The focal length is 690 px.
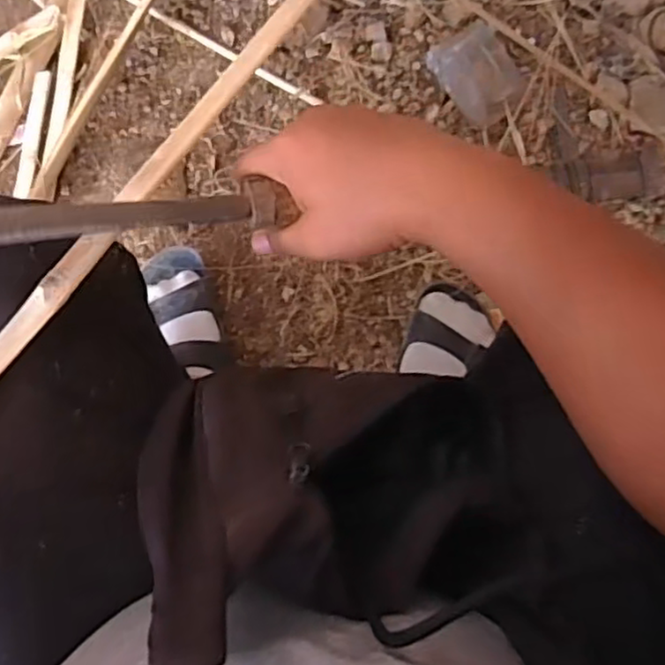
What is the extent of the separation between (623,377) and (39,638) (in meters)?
0.33

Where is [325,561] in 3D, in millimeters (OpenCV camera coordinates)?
(-6, 101, 340)

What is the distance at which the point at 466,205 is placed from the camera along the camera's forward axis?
327 mm

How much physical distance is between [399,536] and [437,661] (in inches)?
2.16

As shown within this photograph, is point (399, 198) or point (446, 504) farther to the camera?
point (446, 504)

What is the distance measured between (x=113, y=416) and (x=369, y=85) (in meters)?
0.59

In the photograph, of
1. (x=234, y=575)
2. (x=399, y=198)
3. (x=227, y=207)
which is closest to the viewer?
(x=234, y=575)

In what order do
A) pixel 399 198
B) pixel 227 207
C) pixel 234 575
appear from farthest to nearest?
1. pixel 227 207
2. pixel 399 198
3. pixel 234 575

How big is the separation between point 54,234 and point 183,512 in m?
0.15

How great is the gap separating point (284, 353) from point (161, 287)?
16.2cm

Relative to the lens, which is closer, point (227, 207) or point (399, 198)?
point (399, 198)

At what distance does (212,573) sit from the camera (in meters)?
0.30

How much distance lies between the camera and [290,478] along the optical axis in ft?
1.11

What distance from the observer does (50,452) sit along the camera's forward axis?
1.249ft

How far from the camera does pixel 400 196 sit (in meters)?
0.34

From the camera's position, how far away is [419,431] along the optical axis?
419 mm

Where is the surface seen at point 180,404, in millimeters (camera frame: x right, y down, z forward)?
(-92, 40, 416)

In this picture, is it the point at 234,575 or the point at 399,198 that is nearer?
the point at 234,575

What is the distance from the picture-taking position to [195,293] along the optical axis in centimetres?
75.0

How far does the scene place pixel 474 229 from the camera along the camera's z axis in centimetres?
33.0

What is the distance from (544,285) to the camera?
32.9 centimetres

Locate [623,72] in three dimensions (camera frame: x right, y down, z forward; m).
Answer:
(0.363, -0.330, 0.864)

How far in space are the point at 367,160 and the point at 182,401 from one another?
185 mm
